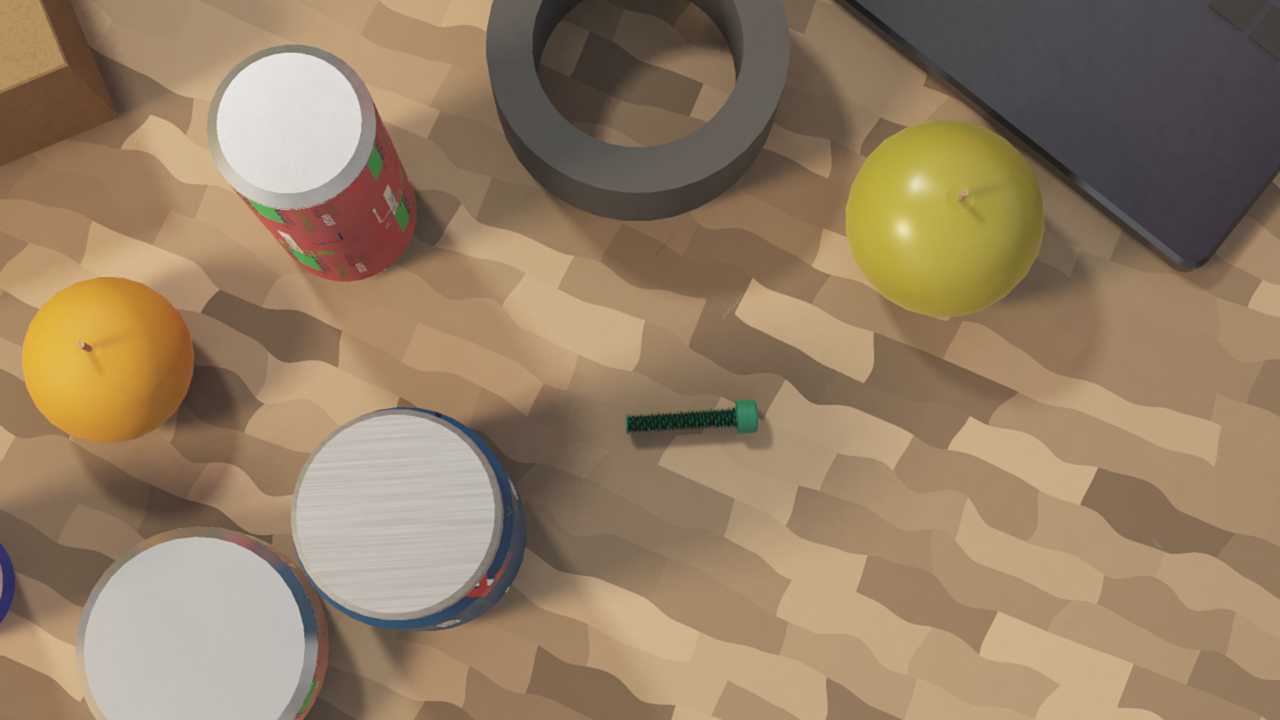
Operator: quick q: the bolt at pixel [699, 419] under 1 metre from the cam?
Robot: Yes
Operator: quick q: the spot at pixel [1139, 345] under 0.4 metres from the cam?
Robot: No
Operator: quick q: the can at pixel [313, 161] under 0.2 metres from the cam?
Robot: No
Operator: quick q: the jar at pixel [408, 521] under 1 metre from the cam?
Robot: Yes
